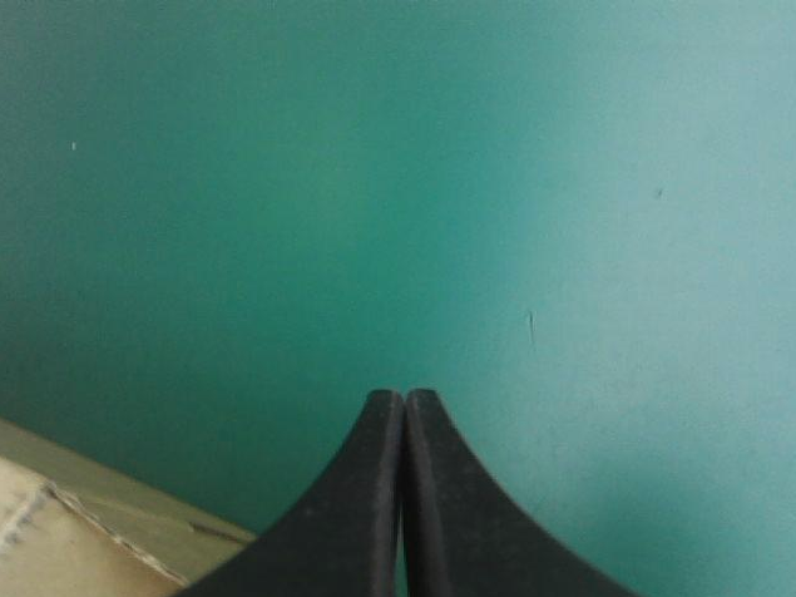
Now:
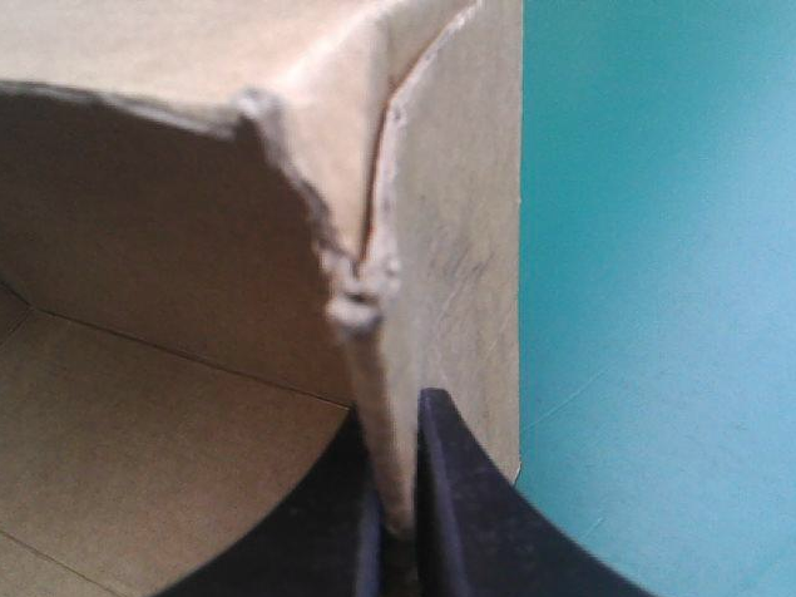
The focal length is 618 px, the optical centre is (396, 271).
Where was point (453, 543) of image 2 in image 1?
on the gripper
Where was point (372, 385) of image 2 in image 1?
moved
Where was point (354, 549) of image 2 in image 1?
on the gripper
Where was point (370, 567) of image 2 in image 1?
on the gripper
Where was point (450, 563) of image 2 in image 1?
on the gripper
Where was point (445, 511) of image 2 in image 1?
on the gripper
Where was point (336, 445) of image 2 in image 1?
on the gripper
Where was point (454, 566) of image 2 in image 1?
on the gripper
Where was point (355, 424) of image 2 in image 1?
on the gripper
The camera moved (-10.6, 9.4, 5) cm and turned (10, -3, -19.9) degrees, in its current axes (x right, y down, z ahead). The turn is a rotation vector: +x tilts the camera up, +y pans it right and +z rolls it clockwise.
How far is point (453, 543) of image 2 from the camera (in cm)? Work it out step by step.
In image 1: it moves with the camera, so can't triangulate
Estimated depth ≈ 7.0 cm
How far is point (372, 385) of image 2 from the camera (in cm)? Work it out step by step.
In image 1: it moved, so can't triangulate
Estimated depth ≈ 8.0 cm
